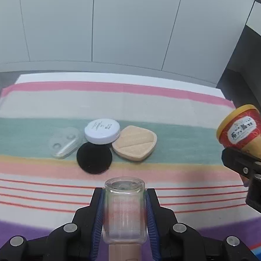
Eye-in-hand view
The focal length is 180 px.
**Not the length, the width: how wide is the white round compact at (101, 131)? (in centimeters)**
5.5 cm

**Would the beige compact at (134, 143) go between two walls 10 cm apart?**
yes

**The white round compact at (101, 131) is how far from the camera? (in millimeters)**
269 mm

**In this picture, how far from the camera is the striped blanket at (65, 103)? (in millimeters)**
331 mm

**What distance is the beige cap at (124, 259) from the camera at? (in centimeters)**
9.2 cm

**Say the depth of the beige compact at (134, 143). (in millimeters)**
271 mm

